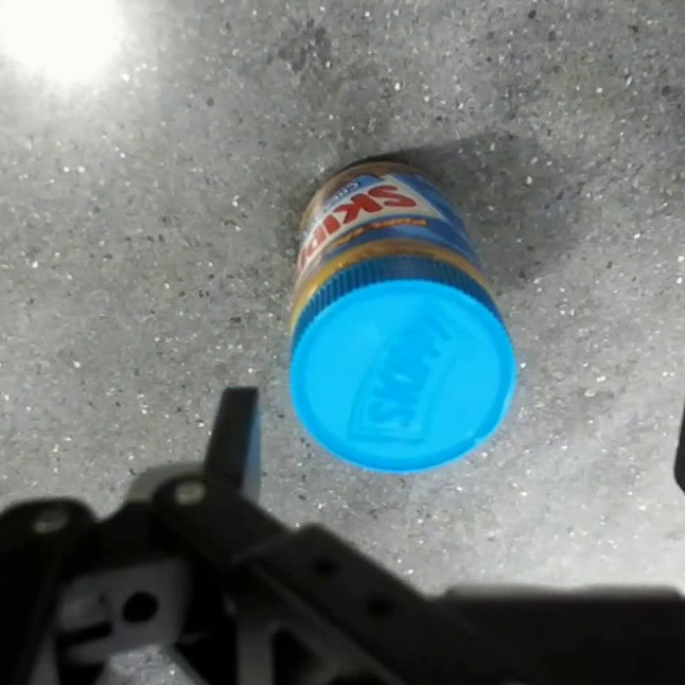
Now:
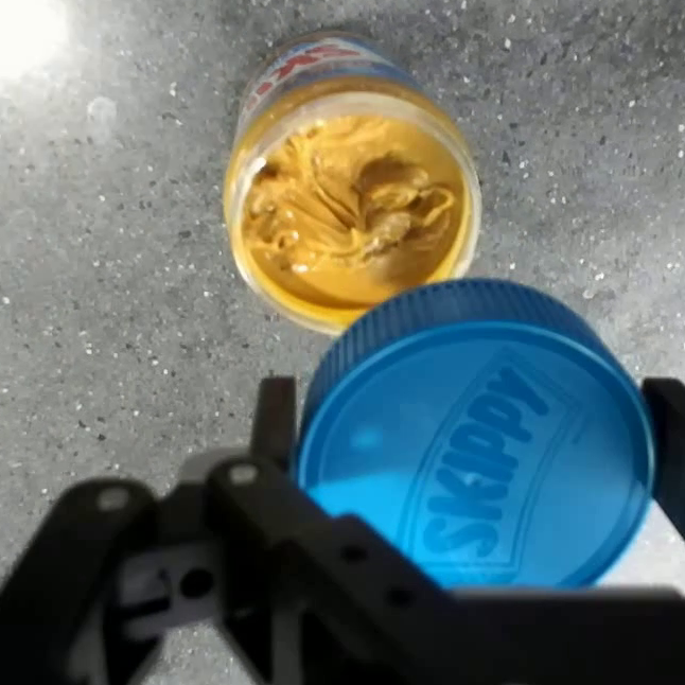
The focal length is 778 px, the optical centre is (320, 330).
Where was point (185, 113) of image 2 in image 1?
[244, 221]
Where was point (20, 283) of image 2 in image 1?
[90, 351]
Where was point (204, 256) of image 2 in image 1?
[251, 338]
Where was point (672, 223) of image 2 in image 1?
[669, 337]
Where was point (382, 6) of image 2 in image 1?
[420, 144]
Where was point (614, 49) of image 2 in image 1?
[623, 190]
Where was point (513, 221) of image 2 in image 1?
[526, 327]
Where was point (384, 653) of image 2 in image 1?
on the gripper
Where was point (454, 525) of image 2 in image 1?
hidden
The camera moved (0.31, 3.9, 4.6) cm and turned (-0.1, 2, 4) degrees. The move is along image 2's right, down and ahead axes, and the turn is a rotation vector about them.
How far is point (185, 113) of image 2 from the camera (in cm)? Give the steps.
In image 1: (244, 221)
Lens distortion: small
Corrected for the turn = (244, 221) rotated by (0.1, -2, -4) degrees = (209, 226)
Disparity in y = 226 − 113 = 113 px
Pixels from centre = 226 − 330 = -104 px
Depth = (focal length × move down − pixels from centre × move ahead) ÷ disparity = (778 × 3.9 − (-104) × 4.6) ÷ 113 = (3034.2 − (-478.4)) ÷ 113 = 3512.6 ÷ 113 = 31.1 cm
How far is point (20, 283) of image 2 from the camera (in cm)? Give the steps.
In image 1: (90, 351)
Lens distortion: small
Corrected for the turn = (90, 351) rotated by (0.1, -2, -4) degrees = (62, 367)
Disparity in y = 367 − 283 = 84 px
Pixels from centre = 367 − 330 = 37 px
Depth = (focal length × move down − pixels from centre × move ahead) ÷ disparity = (778 × 3.9 − 37 × 4.6) ÷ 84 = (3034.2 − 170.2) ÷ 84 = 2864 ÷ 84 = 34.1 cm
